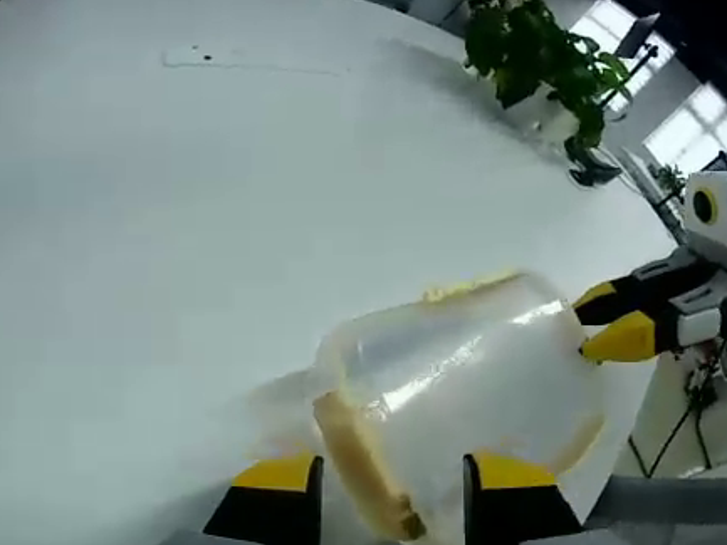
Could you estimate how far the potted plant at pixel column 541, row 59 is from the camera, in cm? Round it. Approximately 49 centimeters.
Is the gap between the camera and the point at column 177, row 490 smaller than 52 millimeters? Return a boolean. False
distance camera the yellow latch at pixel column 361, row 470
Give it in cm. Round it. Approximately 11 centimeters.
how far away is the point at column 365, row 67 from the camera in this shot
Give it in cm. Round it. Approximately 48 centimeters.
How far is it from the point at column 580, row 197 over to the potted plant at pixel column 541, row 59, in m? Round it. Approximately 0.28 meters.
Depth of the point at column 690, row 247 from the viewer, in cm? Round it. Approximately 19 centimeters.
